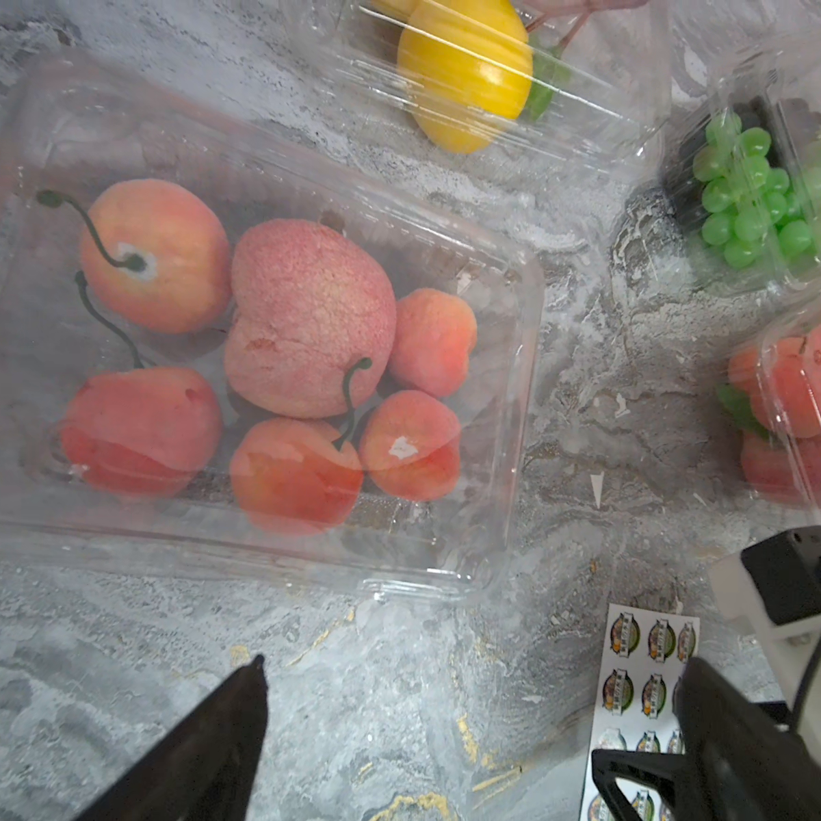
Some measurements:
**Question:** Is the sticker sheet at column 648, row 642 sitting left or right of the fingertips?
**Answer:** right

**Question:** How much more forward travel do the fingers need to be level with the sticker sheet? Answer in centimetres.
**Answer:** 12.5 centimetres

